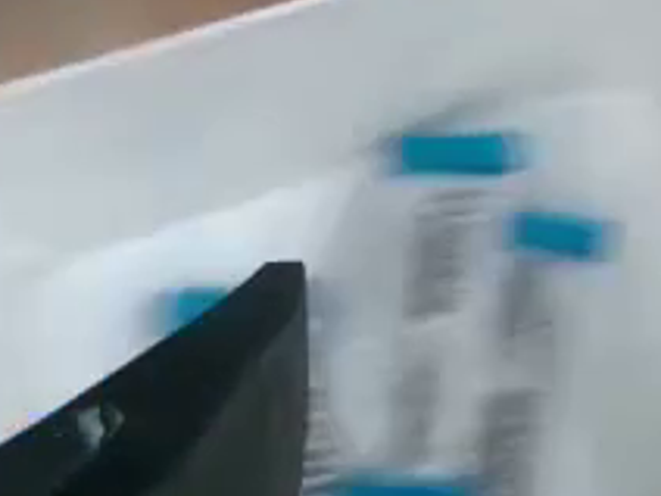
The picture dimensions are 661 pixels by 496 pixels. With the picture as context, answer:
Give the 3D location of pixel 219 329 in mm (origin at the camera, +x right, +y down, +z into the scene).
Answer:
(-9, 7, 89)

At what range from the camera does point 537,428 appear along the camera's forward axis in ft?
0.729

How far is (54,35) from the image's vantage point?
26.4 centimetres

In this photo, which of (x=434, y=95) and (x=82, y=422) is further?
(x=434, y=95)

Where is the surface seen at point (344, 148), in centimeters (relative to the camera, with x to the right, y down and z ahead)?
(0.4, -2.4, 24.3)

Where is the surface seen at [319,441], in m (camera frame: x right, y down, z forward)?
(-0.002, 0.041, 0.226)

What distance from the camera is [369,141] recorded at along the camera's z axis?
9.63 inches

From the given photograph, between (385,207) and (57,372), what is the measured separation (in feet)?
0.273

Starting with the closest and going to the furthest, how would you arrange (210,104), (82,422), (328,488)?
(82,422) → (210,104) → (328,488)

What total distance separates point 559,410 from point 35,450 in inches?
6.91

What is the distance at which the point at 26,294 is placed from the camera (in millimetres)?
240

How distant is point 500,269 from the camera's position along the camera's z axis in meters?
0.238

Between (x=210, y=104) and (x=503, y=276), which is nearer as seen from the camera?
(x=210, y=104)

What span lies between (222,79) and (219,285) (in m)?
0.065

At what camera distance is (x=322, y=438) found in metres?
0.226

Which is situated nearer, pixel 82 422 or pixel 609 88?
pixel 82 422

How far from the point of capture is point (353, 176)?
252 millimetres

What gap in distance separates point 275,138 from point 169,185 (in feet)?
0.083

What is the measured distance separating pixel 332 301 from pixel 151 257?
0.143 feet

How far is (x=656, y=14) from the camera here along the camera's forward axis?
0.216 m

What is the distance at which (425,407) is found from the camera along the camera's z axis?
22.8cm

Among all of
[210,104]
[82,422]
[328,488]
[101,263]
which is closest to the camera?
[82,422]
